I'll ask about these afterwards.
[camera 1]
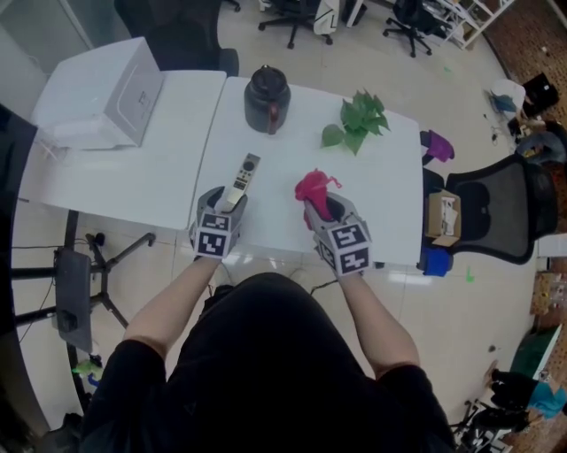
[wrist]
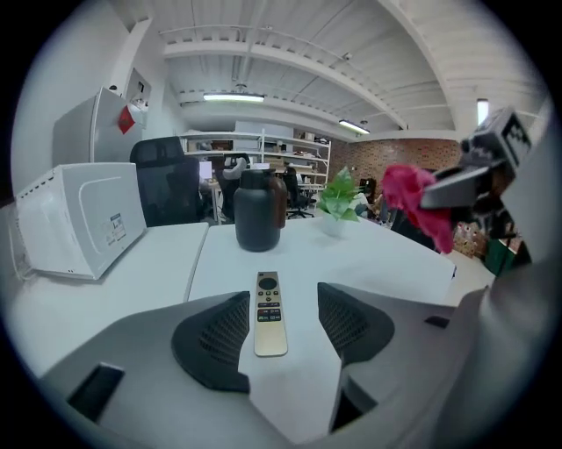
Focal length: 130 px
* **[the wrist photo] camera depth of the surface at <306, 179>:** 360.0cm
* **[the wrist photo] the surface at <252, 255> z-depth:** 35.0cm
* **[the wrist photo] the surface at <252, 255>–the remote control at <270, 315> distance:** 18.6cm
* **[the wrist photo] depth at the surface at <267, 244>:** 36.2cm
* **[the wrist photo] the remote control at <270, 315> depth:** 18.5cm
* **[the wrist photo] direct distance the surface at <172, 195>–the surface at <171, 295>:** 75.8cm
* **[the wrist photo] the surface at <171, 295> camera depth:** 18.1cm
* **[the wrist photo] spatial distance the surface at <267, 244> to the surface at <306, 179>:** 354.4cm
